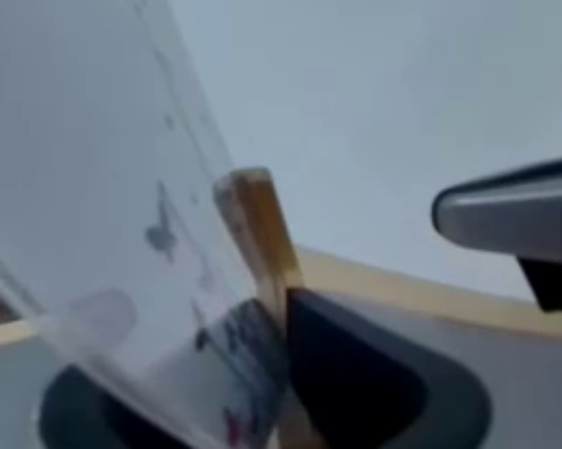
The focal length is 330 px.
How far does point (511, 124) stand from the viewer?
51.4 centimetres

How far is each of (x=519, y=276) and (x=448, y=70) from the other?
16.50 inches

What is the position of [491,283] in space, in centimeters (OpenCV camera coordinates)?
(41.9, 13.4, 63.0)

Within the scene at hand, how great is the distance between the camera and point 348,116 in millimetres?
750

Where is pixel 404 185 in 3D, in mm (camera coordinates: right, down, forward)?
(271, -77, 705)

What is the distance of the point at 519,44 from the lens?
451mm

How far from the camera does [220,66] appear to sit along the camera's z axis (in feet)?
3.406

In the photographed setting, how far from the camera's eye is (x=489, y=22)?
1.541 feet

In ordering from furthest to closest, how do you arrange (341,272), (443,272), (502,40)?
(341,272), (443,272), (502,40)

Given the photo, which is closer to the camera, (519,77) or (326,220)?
(519,77)

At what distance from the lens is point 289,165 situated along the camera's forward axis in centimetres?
93.7

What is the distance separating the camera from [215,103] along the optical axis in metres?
1.115

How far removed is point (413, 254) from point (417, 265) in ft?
0.086

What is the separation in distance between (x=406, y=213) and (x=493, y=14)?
440 mm

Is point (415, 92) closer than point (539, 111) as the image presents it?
No

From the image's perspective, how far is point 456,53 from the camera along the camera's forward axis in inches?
20.96

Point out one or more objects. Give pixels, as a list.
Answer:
- clear panel [37,124]

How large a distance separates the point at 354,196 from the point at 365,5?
0.454 m
